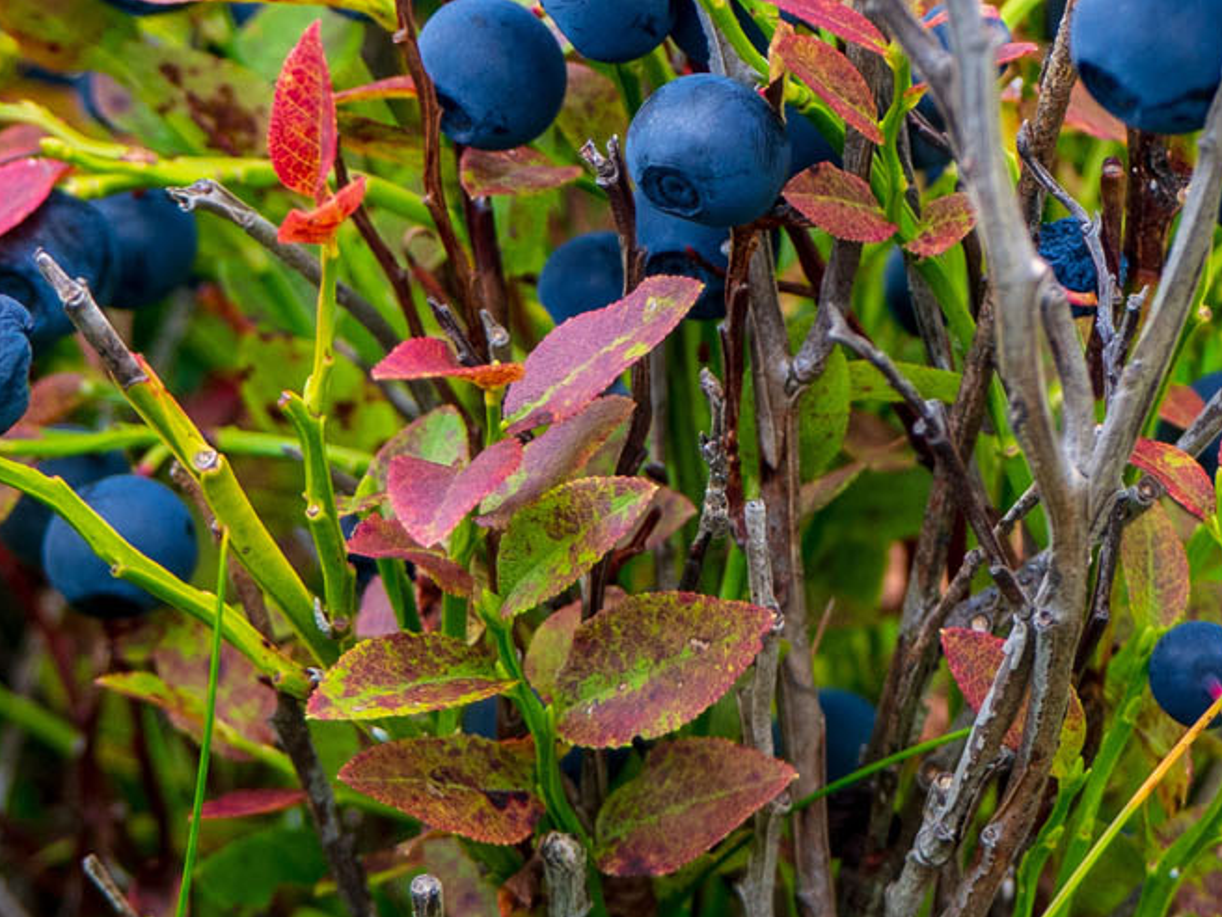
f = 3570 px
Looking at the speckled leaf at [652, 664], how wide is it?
about 0.007 m
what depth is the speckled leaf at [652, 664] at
about 0.167 m
